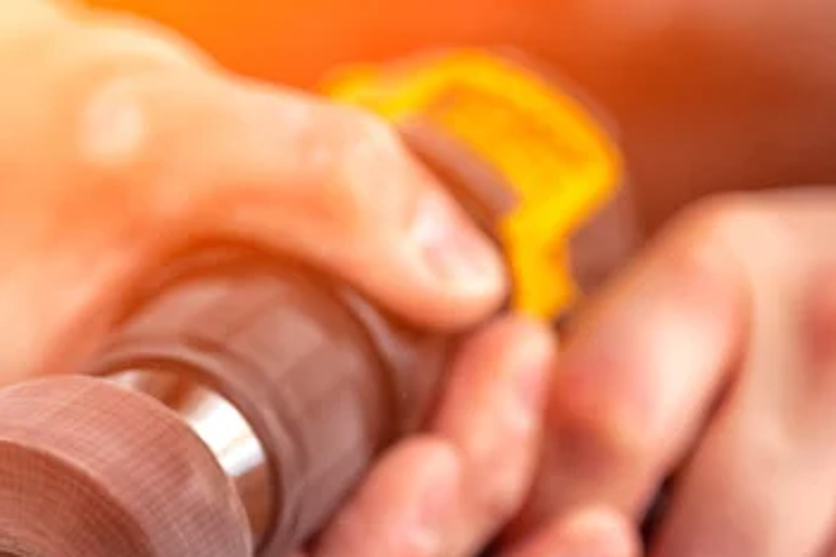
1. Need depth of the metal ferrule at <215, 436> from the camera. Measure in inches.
15.5 in.
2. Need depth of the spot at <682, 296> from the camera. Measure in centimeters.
56.8 cm.
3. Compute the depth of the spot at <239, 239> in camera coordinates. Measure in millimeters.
476 mm.
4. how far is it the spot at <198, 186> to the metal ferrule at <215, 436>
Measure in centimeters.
10.5 cm.
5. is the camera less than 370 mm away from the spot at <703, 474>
No.
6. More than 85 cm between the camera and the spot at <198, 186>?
No.
